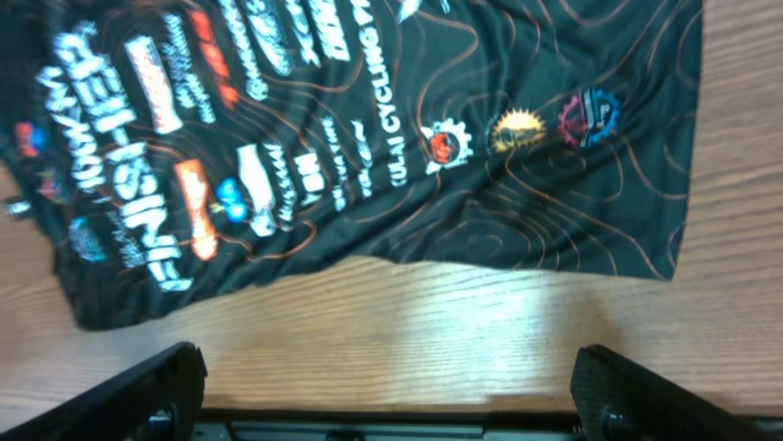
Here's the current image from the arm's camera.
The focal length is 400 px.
What lateral correction lines the TCP up with the fabric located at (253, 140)? 12.4cm left
In the approach direction, what's the distance between the fingertips and the fabric? 28.4cm
